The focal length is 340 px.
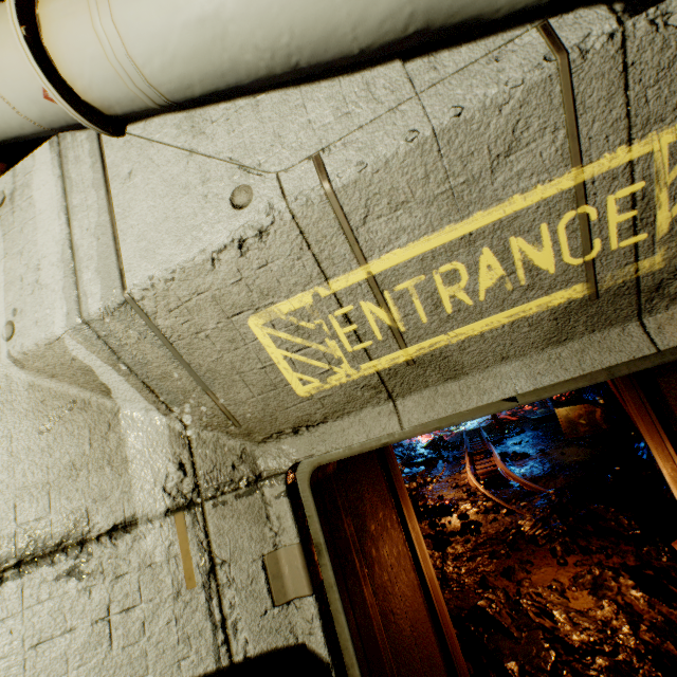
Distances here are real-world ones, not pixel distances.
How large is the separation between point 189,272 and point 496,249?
37.4 inches

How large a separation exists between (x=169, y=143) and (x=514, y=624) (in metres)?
4.85

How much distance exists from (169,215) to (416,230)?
80cm

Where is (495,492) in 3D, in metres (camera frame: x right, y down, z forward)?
(3.50, 3.43, 7.55)

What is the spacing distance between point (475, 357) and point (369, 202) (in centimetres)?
65

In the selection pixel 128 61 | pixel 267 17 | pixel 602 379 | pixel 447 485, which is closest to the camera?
pixel 267 17

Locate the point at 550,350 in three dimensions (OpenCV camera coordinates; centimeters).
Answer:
(73, 4, 117)

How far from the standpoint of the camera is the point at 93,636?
1.15m

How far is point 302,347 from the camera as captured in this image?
1212 millimetres

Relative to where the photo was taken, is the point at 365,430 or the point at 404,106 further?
the point at 365,430

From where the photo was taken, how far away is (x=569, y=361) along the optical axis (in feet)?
3.76

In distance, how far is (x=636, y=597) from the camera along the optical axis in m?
3.25

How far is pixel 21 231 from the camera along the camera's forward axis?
4.55ft

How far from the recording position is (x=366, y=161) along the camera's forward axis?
35.6 inches

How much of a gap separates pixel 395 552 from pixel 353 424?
1529 millimetres

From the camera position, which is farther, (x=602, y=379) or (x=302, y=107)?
(x=602, y=379)

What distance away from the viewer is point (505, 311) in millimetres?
1104

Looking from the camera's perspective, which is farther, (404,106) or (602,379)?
(602,379)

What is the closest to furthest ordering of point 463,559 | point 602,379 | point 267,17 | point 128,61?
point 267,17 < point 128,61 < point 602,379 < point 463,559

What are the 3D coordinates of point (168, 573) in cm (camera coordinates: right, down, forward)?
(-63, 88, 126)

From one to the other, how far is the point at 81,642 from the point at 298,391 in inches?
43.0

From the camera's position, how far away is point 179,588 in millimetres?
1255

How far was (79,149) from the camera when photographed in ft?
4.37
